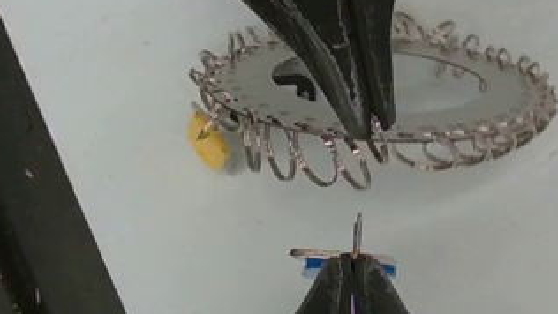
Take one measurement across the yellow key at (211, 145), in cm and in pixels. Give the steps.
Actual size ≈ 2.7 cm
Opposite edges: (191, 119), (225, 164)
Size in pixels = √((225 - 191)² + (164 - 119)²) = 56 px
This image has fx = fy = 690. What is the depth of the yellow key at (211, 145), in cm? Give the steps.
Distance from the camera = focal length × actual size / size in pixels = 690 × 2.7 / 56 = 33.3 cm
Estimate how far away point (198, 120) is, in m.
0.326
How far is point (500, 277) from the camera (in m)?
0.340
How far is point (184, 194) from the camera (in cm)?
32.6
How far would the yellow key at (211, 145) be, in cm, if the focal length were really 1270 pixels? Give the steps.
Distance from the camera = focal length × actual size / size in pixels = 1270 × 2.7 / 56 = 61.2 cm
